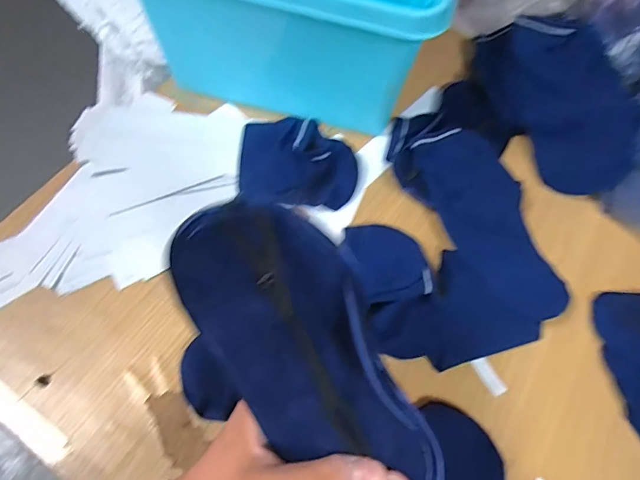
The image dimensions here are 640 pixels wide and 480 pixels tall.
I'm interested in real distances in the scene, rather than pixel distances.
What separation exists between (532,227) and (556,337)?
10.6 cm

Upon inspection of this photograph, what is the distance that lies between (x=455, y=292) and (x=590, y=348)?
12.7cm

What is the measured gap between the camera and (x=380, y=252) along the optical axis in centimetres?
37.1

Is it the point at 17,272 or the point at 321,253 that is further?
the point at 17,272

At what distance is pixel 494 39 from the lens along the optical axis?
47.4 centimetres

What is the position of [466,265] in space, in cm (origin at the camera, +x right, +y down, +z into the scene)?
(13.0, 2.2, 37.1)

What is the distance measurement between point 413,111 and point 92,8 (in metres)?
0.403

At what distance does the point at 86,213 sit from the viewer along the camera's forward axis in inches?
15.38

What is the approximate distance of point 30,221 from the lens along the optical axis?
388 mm

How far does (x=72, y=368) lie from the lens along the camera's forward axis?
0.333 m

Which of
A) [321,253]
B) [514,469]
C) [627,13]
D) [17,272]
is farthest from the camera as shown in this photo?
[627,13]

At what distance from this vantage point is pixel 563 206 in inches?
16.68

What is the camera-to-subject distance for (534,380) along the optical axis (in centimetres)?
35.2

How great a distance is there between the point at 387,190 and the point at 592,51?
238 mm

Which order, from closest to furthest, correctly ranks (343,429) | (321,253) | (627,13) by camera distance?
(321,253) → (343,429) → (627,13)

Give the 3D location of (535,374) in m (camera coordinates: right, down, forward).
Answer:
(0.182, 0.113, 0.354)

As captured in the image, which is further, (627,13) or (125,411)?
(627,13)

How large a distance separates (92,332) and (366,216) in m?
0.261

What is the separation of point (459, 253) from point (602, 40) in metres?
0.256

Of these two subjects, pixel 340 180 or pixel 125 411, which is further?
pixel 340 180

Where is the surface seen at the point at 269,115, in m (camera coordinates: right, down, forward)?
(-0.057, -0.140, 0.472)

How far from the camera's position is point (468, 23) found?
510 millimetres

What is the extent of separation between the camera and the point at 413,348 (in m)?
0.348
